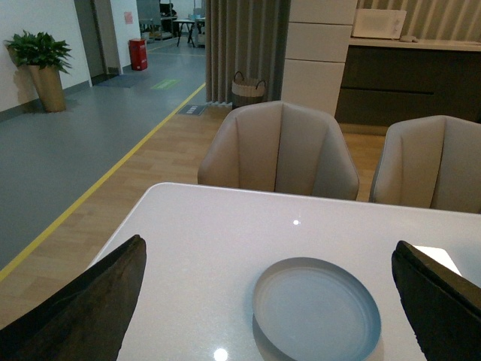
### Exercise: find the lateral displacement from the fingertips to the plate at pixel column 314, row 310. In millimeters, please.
Right by 113 mm

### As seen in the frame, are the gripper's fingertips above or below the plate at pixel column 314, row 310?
Above

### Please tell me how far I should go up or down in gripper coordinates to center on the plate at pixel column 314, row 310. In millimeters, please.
Down by 352 mm

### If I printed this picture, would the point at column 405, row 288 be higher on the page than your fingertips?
No

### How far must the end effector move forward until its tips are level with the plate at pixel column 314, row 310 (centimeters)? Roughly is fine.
About 24 cm

